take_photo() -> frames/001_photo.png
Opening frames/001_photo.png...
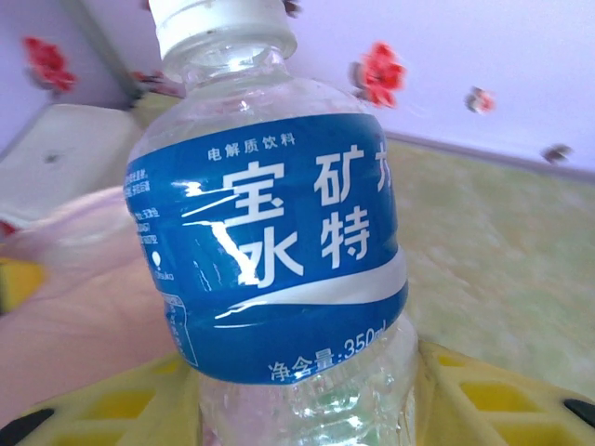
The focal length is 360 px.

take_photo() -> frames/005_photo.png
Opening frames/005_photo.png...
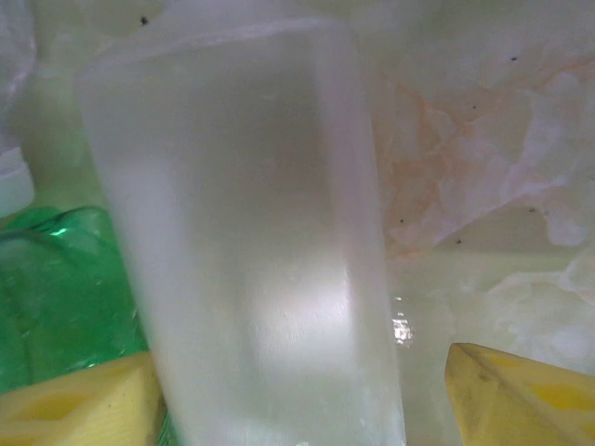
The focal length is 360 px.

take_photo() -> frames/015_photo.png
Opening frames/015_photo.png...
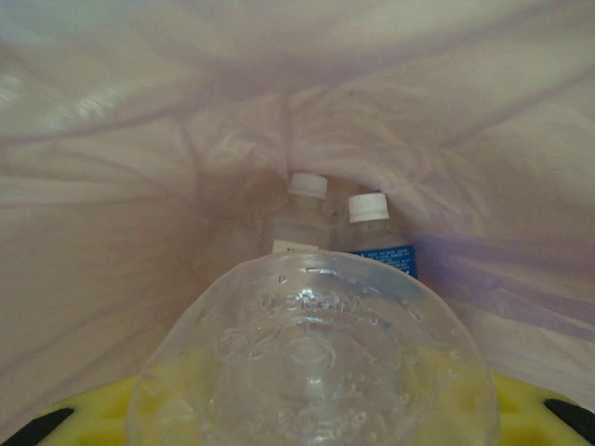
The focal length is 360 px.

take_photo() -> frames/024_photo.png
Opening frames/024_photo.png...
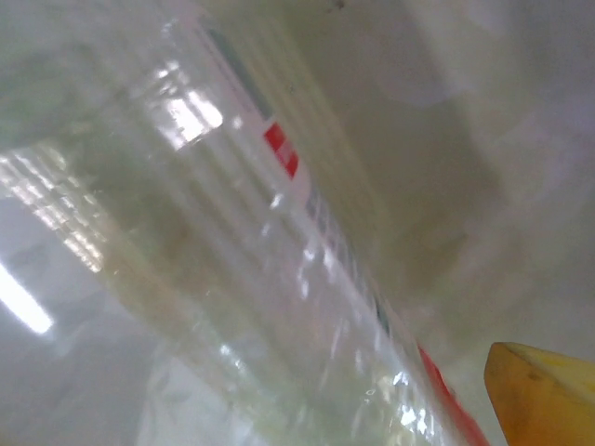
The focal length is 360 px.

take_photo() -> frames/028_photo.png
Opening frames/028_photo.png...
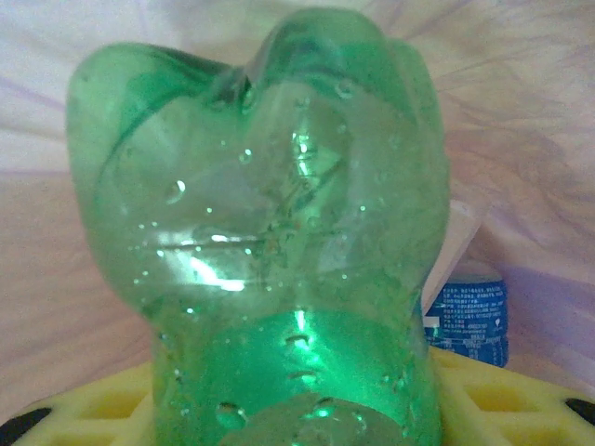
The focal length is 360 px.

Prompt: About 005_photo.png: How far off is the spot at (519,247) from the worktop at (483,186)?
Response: 25 millimetres.

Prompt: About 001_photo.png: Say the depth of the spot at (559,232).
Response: 512 millimetres.

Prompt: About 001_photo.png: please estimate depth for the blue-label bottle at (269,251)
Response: 61 millimetres.

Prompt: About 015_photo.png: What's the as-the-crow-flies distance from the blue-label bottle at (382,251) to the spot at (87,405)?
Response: 217 millimetres.

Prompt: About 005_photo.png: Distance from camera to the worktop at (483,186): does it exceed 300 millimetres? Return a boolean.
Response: False

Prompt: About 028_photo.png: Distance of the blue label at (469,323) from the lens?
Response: 179 millimetres.

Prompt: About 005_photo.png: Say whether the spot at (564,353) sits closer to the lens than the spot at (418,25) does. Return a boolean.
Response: False

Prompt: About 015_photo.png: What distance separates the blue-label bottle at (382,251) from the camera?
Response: 261 millimetres.

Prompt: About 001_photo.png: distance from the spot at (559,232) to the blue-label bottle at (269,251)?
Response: 586 millimetres.

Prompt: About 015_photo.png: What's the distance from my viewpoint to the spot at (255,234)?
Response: 315 millimetres.

